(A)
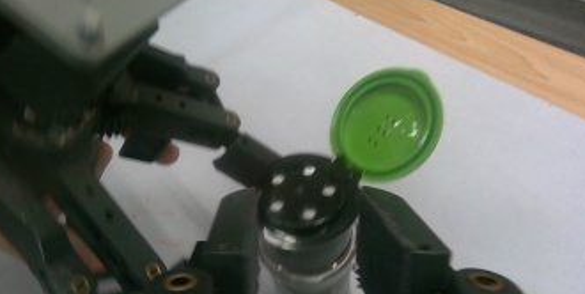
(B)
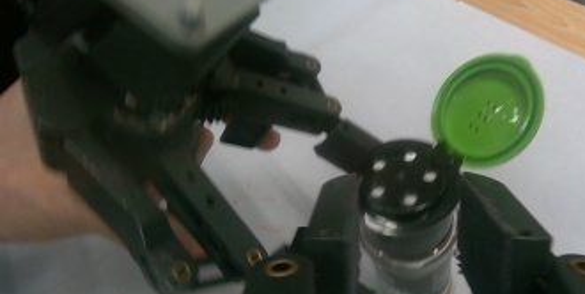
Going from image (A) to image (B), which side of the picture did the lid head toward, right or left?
Right.
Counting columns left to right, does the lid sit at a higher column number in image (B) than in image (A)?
Yes.
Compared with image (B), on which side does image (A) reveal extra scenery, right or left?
Right.
